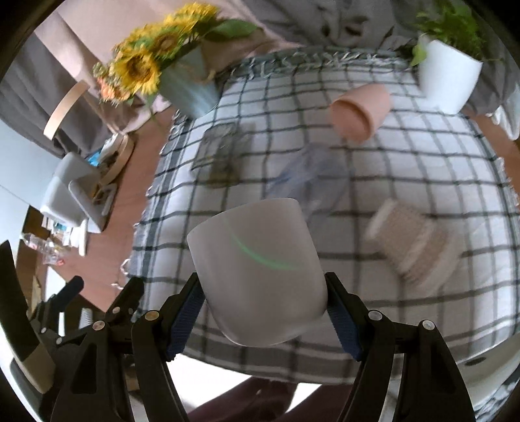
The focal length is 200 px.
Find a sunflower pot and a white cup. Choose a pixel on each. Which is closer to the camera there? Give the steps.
Sunflower pot: pixel (187, 84), depth ≈ 30.9 cm
White cup: pixel (255, 257), depth ≈ 8.5 cm
Compare the depths: 8.5 < 30.9
Answer: white cup
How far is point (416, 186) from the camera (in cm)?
20.7
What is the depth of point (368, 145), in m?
0.250
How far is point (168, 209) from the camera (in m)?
0.318
